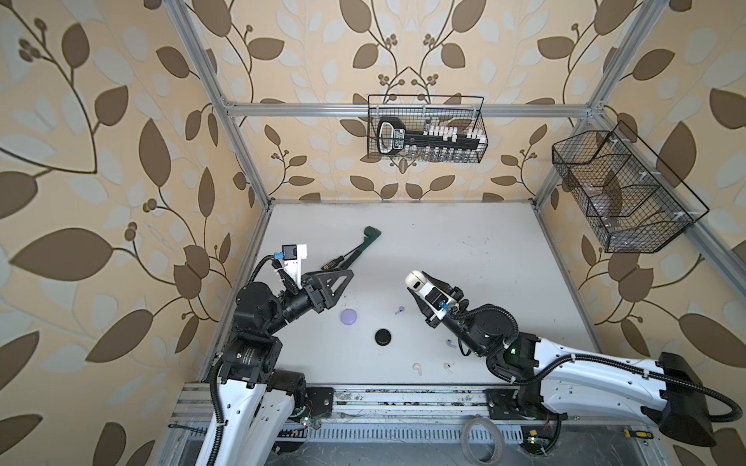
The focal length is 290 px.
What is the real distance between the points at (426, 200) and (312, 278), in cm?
78.0
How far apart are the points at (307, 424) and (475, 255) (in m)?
0.74
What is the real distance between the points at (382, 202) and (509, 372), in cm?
86.5
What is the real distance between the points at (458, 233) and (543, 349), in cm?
62.8
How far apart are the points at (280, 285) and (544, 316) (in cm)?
81.0
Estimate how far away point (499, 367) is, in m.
0.54
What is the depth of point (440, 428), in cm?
71.8
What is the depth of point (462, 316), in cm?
59.4
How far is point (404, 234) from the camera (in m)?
1.12
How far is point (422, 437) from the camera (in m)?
0.71
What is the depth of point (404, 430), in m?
0.72
